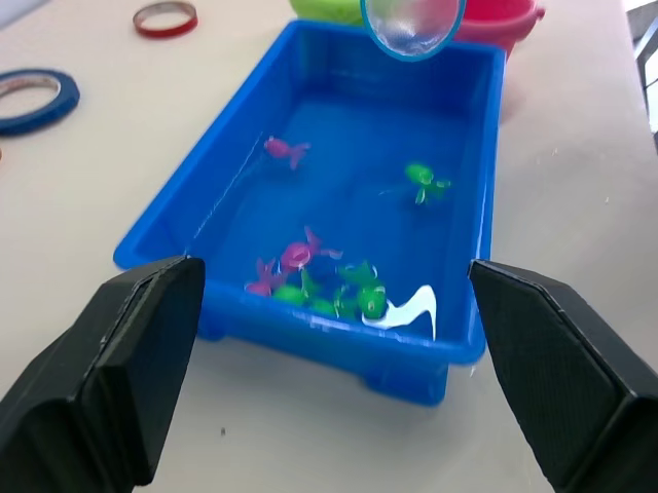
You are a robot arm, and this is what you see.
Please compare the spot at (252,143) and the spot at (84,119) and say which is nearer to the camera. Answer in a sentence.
It looks like the spot at (252,143) is nearer.

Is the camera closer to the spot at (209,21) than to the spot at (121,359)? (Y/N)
N.

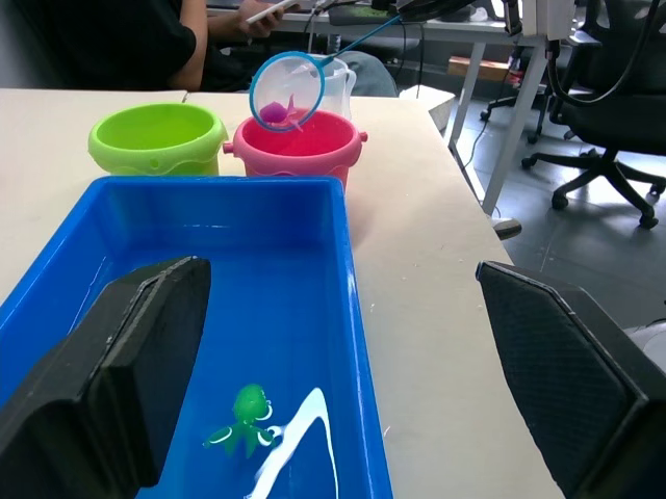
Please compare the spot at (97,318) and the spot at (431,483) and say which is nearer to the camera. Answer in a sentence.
It looks like the spot at (97,318) is nearer.

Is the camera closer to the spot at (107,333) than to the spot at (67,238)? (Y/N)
Y.

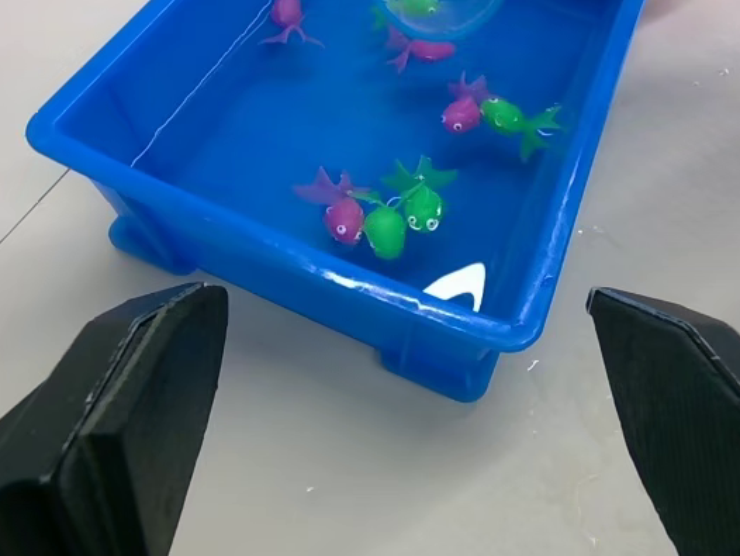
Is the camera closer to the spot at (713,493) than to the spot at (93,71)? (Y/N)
Y.

